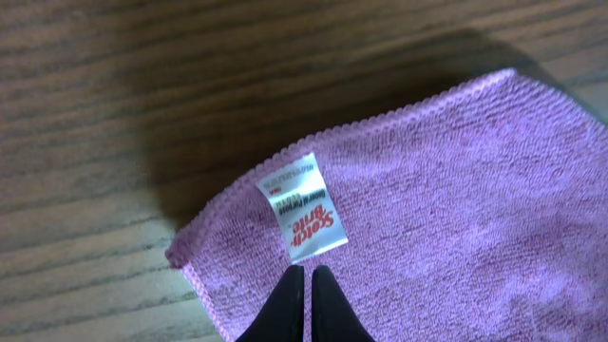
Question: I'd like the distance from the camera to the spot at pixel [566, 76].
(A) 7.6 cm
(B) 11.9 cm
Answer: B

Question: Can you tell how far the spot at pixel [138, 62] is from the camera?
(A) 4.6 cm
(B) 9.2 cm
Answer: B

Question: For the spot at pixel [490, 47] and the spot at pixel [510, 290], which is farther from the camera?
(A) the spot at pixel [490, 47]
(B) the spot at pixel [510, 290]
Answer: B

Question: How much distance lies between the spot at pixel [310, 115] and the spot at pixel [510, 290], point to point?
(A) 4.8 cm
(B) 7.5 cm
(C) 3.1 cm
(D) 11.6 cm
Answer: D

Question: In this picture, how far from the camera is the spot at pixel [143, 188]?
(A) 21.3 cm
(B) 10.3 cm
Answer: B

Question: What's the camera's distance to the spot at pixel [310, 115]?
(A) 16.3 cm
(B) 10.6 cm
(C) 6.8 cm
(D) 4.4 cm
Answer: B

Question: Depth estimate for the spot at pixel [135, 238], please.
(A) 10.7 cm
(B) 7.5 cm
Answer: A

